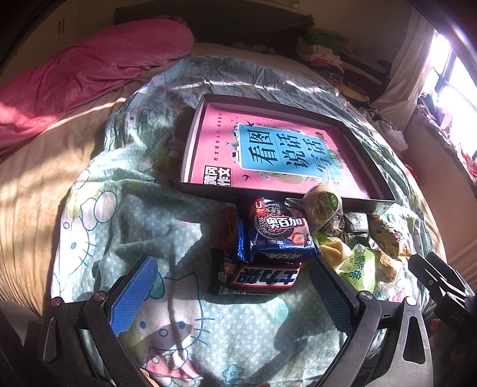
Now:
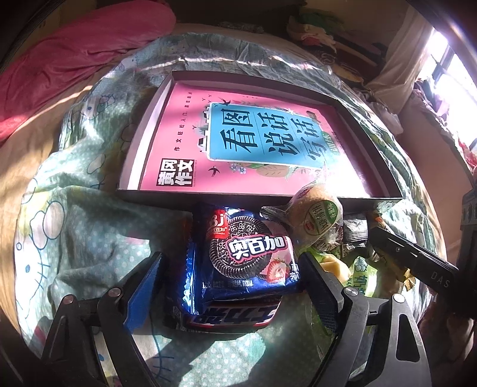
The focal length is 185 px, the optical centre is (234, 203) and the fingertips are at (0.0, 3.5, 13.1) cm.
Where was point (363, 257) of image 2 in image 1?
[363, 244]
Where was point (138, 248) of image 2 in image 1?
[191, 227]
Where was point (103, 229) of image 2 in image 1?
[160, 213]
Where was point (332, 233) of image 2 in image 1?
[335, 220]
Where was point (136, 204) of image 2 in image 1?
[192, 195]
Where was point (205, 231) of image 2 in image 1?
[249, 211]
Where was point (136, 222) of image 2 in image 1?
[189, 210]
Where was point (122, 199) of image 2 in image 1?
[180, 190]
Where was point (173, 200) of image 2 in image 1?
[221, 193]
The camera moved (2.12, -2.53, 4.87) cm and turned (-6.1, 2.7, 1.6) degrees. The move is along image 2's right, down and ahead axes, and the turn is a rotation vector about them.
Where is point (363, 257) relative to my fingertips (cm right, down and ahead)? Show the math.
Match in image 1: (363, 244)
Lens distortion: large, but it mostly cancels out here
Without the rotation = (363, 244) rotated by (6.1, -2.7, -1.6) degrees = (349, 220)
Shift in y = 220 − 257 = -37 px
Pixels from centre = 220 − 203 = 17 px
Depth = (focal length × move down − pixels from centre × move ahead) / shift = (185 × (-2.53) − 17 × 4.87) / (-37) = (-468.05 − 82.79) / (-37) = -550.84 / (-37) = 14.9 cm
Right of the camera ≈ 13.2 cm
Down from the camera ≈ 5.4 cm
Offset = (right, down, depth) − fingertips = (13.2, 5.4, 14.9) − (0.0, 3.5, 13.1) = (13.2, 1.9, 1.8) cm
Would closing now pinch that exact spot? no
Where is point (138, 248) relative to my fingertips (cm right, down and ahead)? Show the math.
Match in image 1: (191, 227)
Lens distortion: too large to triangulate
Depth by eye ≈ 11.3 cm
Right of the camera ≈ -6.7 cm
Down from the camera ≈ 3.1 cm
Offset = (right, down, depth) − fingertips = (-6.7, 3.1, 11.3) − (0.0, 3.5, 13.1) = (-6.7, -0.4, -1.8) cm
Would closing now pinch that exact spot? no
